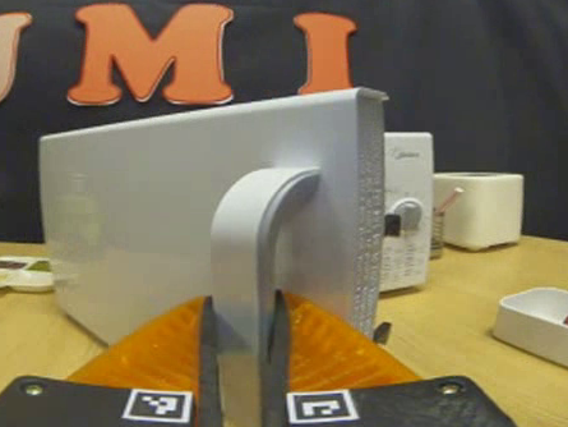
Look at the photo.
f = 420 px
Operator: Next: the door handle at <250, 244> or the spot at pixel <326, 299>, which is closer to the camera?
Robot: the door handle at <250, 244>
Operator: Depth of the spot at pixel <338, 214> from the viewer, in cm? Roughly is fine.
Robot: 14 cm
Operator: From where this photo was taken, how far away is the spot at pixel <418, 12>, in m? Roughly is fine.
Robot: 0.83 m
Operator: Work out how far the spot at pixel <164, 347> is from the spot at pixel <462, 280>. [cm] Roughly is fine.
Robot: 48 cm
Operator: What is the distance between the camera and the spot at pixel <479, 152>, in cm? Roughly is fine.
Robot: 85 cm
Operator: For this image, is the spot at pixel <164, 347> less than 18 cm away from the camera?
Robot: yes
